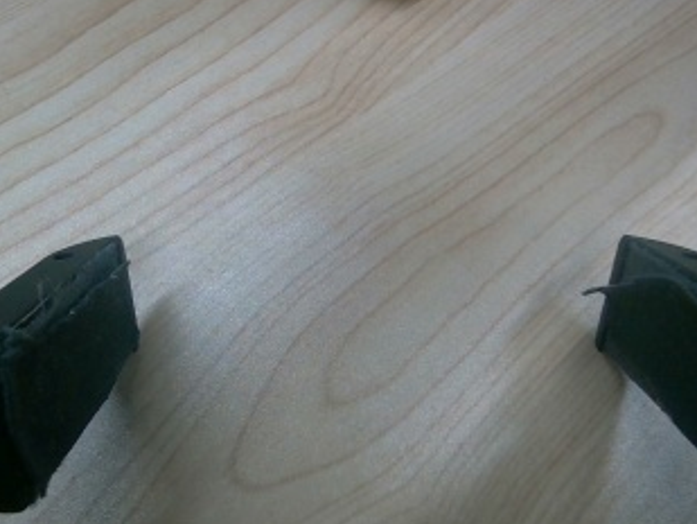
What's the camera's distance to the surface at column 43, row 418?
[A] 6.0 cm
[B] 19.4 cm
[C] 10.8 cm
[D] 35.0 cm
[A] 6.0 cm
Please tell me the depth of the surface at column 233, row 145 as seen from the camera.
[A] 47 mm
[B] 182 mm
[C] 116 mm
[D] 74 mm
[C] 116 mm
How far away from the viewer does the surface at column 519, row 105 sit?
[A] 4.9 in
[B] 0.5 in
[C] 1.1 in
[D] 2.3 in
[A] 4.9 in
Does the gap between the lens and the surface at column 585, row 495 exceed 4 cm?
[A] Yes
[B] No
[A] Yes
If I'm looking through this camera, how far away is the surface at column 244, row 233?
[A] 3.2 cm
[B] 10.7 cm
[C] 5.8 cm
[B] 10.7 cm
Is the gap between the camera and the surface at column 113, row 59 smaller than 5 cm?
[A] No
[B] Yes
[A] No
